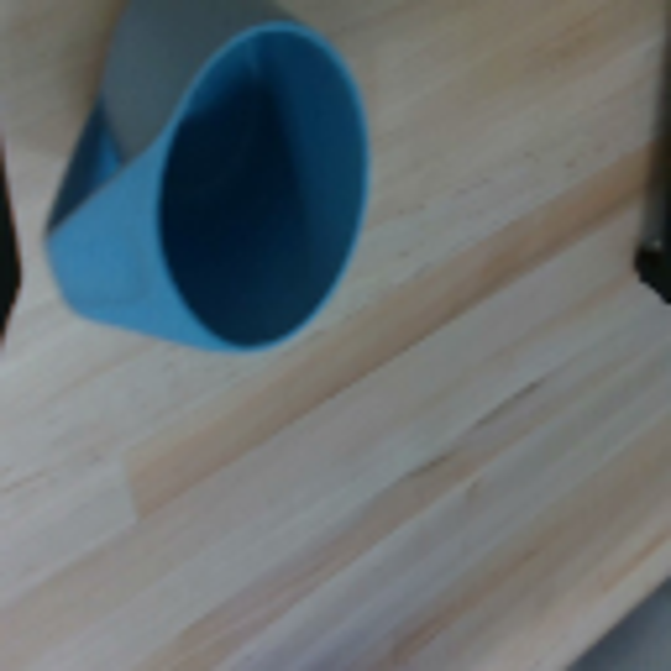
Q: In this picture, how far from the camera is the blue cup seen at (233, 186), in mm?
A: About 320 millimetres.
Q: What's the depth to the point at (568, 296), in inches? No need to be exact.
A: About 19 inches.
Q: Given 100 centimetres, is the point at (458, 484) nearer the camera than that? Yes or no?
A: Yes.
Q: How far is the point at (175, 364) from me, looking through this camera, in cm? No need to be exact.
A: About 35 centimetres.
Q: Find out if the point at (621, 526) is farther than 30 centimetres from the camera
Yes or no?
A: Yes.
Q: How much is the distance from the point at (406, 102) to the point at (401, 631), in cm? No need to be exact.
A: About 31 centimetres.
